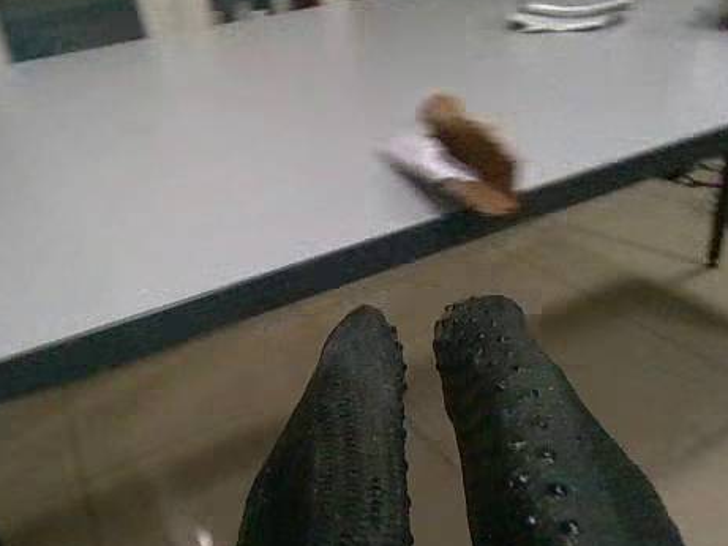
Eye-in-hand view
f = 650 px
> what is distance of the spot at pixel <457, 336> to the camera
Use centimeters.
8.5 cm, roughly.
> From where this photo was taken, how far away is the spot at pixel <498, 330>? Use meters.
Its depth is about 0.082 m.
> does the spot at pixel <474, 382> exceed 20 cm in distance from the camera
no
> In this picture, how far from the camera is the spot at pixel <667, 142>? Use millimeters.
Approximately 324 mm.
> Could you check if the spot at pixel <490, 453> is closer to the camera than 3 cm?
no
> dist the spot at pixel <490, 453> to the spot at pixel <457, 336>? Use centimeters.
2.1 cm
